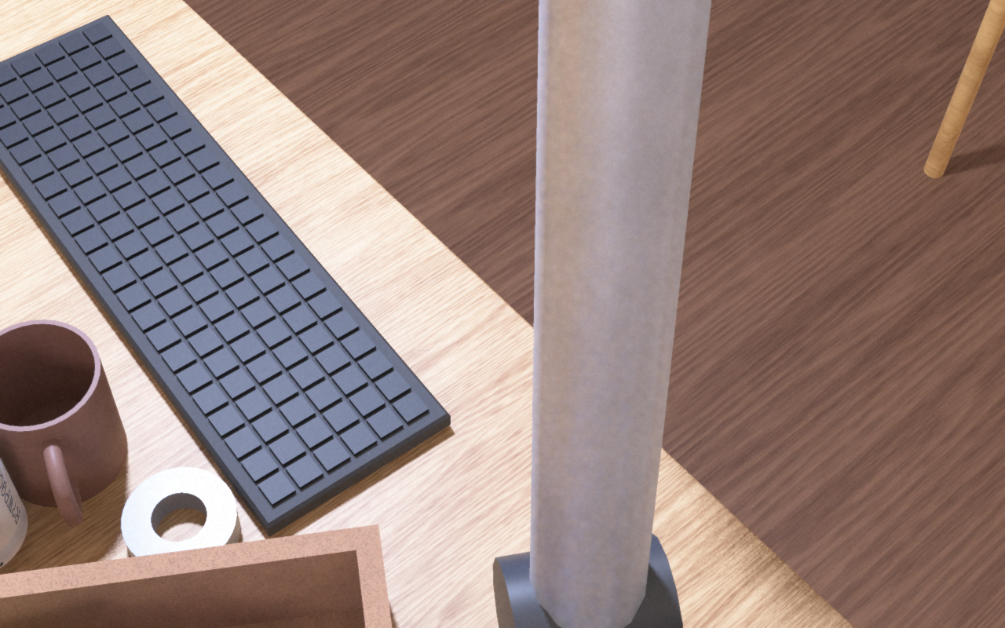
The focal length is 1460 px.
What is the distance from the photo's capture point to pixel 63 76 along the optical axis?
3.401 feet

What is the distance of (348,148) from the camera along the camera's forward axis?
6.720 ft

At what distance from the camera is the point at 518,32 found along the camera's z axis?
7.209 feet

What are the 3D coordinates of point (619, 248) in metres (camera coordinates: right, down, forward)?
(0.041, -0.023, 0.504)

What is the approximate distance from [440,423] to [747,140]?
4.257ft

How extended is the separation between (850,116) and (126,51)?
51.90 inches

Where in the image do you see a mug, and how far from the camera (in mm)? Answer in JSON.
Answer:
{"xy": [44, 393], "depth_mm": 880}

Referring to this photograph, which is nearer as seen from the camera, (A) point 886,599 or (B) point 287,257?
(B) point 287,257

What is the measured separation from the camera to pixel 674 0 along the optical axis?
0.438 m

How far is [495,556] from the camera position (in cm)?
84.5

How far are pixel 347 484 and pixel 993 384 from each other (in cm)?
121.8

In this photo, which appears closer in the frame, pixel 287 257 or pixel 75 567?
pixel 75 567

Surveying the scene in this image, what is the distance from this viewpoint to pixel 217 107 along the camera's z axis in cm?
104.7

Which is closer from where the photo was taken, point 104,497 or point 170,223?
point 104,497

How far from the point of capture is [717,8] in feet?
7.359

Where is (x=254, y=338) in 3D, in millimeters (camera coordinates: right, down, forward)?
(-155, 15, 909)

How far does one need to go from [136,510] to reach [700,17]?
20.09 inches

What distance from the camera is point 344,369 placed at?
897mm
